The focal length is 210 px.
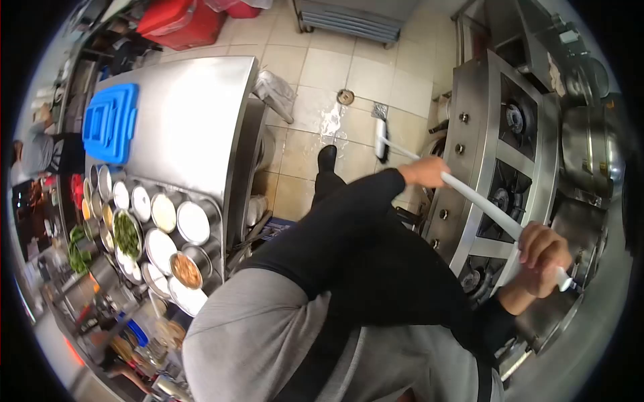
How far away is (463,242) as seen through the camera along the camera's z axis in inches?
24.31

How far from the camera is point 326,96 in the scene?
1.193m

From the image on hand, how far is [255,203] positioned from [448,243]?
3.327 feet

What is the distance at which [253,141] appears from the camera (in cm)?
73.1

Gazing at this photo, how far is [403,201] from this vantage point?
1.367 metres

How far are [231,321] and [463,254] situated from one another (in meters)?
0.775

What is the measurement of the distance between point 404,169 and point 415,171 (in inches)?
1.09

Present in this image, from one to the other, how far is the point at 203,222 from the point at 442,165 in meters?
0.584

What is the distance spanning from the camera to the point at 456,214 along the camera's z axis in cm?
68.6

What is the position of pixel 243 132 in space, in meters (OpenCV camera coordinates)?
(-0.293, -0.263, 0.689)

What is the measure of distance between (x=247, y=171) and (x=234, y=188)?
0.088 meters

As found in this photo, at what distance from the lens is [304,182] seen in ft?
4.490

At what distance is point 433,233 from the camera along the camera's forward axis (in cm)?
83.1

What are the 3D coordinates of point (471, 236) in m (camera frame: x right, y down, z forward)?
(0.544, 0.120, 0.612)

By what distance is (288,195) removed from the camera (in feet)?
4.491

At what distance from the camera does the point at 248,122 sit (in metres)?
0.689

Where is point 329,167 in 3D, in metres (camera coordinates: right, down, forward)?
(0.036, -0.228, 1.274)

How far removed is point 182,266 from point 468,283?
1.088 m
